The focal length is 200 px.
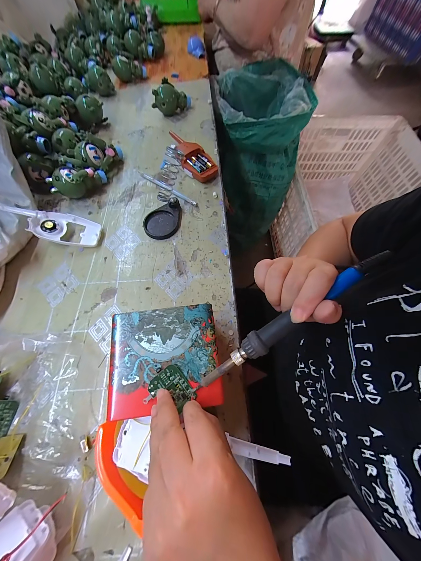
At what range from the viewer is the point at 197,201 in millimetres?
421

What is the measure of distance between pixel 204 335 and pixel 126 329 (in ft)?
0.290

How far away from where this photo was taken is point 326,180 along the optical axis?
1298 mm

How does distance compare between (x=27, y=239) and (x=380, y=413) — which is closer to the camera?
(x=380, y=413)

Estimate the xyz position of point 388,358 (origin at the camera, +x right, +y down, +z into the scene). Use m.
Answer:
(0.165, 0.072, 0.185)

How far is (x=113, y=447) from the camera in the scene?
0.205 m

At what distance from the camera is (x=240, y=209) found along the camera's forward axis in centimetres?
83.8

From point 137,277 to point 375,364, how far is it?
34.2 centimetres

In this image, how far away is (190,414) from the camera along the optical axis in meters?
0.159

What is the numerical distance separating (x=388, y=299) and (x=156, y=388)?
23.5 cm

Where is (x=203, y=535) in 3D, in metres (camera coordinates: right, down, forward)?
(-0.004, 0.136, 0.106)

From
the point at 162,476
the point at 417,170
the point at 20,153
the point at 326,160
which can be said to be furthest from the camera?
the point at 326,160

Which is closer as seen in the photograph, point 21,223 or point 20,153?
point 21,223

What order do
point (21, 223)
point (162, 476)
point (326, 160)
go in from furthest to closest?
point (326, 160)
point (21, 223)
point (162, 476)

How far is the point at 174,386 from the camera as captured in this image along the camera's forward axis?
200 mm

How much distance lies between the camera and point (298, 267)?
18.9 cm

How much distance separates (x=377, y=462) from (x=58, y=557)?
0.341 meters

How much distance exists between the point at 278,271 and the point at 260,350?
2.86 inches

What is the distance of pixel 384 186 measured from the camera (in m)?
1.081

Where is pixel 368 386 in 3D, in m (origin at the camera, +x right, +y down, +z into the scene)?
(0.151, 0.102, 0.190)

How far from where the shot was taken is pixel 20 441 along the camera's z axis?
25.4cm

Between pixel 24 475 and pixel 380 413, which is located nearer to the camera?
pixel 380 413

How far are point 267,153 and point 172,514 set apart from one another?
2.718 feet
